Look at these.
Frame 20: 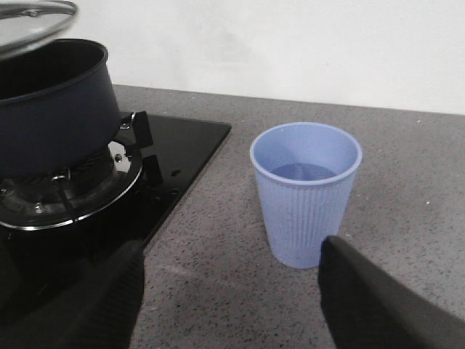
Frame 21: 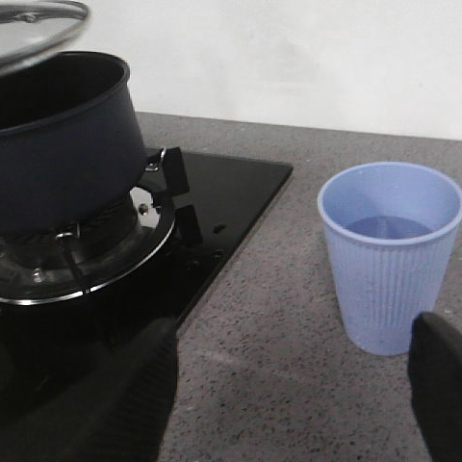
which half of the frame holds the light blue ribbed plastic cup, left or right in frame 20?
Right
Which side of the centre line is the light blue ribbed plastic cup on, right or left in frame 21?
Right
